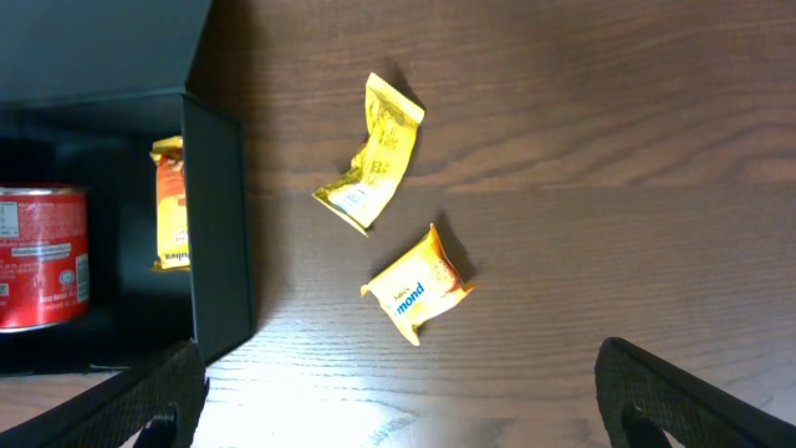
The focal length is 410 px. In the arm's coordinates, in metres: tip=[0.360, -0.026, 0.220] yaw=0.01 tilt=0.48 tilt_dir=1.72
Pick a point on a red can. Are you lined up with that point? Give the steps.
Red can: pixel (42, 212)
Where the gripper would land: (415, 283)
Offset right in the picture ≈ -0.266 m
Offset up in the picture ≈ 0.051 m
Picture right, in the arm's axes = (cos(yaw), sin(yaw)) = (cos(0.01), sin(0.01)) = (1.000, 0.010)
Picture up, in the arm's axes = (-sin(yaw), cos(yaw)) = (-0.010, 1.000)
Move = offset right × picture right + offset up × picture up = -0.266 × (1.000, 0.010) + 0.051 × (-0.010, 1.000) = (-0.267, 0.048) m
Target = tip + move = (0.360, -0.026) + (-0.267, 0.048) = (0.093, 0.022) m
Distance to move = √((-0.267)² + 0.048²) = 0.271 m
Lined up (within 0.02 m)? 0.271 ≥ 0.02, so no
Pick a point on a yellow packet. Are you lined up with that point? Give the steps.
Yellow packet: pixel (357, 197)
Where the gripper would land: (415, 283)
Offset right in the picture ≈ -0.042 m
Offset up in the picture ≈ 0.062 m
Picture right, in the arm's axes = (cos(yaw), sin(yaw)) = (cos(0.01), sin(0.01)) = (1.000, 0.010)
Picture up, in the arm's axes = (-sin(yaw), cos(yaw)) = (-0.010, 1.000)
Move = offset right × picture right + offset up × picture up = -0.042 × (1.000, 0.010) + 0.062 × (-0.010, 1.000) = (-0.043, 0.062) m
Target = tip + move = (0.360, -0.026) + (-0.043, 0.062) = (0.317, 0.036) m
Distance to move = √((-0.043)² + 0.062²) = 0.075 m
Lined up (within 0.02 m)? 0.075 ≥ 0.02, so no
